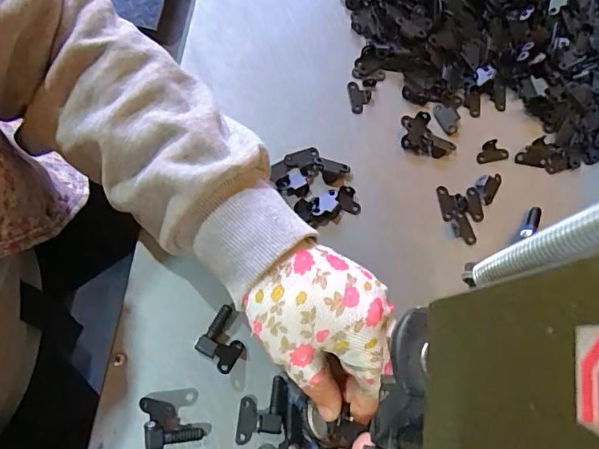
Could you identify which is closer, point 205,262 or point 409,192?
point 205,262

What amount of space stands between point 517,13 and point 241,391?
0.40 metres

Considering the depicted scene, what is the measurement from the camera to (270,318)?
0.25 metres

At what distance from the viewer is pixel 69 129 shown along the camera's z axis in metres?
0.27

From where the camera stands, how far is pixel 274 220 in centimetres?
26.5

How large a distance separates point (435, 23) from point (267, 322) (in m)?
0.31

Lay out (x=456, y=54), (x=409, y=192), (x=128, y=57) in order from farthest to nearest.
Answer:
(x=456, y=54) > (x=409, y=192) > (x=128, y=57)

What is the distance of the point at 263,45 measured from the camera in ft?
1.31

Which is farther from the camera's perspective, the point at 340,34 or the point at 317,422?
the point at 340,34

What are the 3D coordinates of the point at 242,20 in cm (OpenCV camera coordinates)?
(-4.9, -17.5, 40.3)

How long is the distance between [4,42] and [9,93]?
0.127 ft

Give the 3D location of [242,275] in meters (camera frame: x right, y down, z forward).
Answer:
(-0.032, 0.028, 0.257)

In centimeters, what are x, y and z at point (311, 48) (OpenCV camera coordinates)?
(1.0, -15.2, 40.8)

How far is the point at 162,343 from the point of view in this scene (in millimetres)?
313

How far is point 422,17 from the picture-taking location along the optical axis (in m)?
0.41

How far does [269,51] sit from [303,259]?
22.1cm

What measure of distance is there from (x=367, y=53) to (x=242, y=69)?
4.28 inches

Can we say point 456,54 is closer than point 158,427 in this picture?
No

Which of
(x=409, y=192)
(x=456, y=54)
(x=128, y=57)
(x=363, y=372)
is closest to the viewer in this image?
(x=363, y=372)

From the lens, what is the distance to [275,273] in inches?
9.92

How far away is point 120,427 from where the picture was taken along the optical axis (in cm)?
29.1

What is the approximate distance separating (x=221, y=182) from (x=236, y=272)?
0.166 feet

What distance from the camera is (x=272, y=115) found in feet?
1.23
